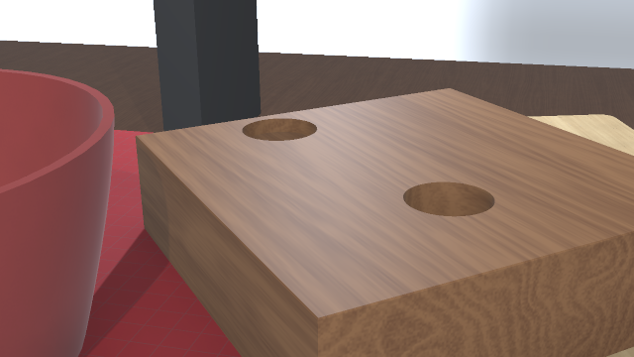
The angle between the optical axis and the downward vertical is 69°.
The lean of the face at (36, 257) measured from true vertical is 11°.
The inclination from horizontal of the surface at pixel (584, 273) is 90°.
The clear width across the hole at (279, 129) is 4.1 centimetres.
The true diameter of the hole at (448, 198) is 3.9 centimetres.
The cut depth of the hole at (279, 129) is 0.8 centimetres.
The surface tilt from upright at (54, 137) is 12°.
